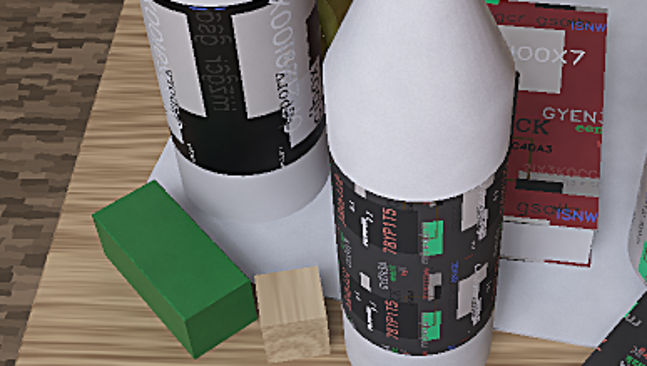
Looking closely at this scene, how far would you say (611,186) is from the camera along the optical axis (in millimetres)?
650

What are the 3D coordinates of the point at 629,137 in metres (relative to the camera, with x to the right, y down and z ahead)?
(0.182, -0.027, 0.674)

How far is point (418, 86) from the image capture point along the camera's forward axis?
417 millimetres

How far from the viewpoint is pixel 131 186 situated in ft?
2.214

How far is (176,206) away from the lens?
24.07 inches

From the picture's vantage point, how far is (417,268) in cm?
48.4

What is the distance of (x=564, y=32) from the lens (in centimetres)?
69.2

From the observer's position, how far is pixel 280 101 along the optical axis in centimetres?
58.6

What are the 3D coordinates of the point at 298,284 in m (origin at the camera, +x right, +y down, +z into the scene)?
(-0.013, 0.052, 0.578)

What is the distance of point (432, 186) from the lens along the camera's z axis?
0.446 meters

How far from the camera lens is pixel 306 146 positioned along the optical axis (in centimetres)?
62.3
